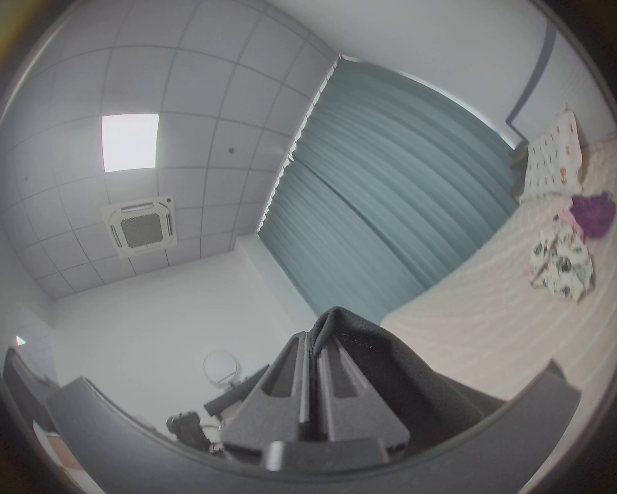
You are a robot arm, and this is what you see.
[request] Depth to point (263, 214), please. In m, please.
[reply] 3.14
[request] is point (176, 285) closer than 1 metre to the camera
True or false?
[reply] False.
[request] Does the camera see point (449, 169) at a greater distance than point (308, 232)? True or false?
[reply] False.
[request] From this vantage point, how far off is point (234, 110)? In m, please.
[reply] 1.42
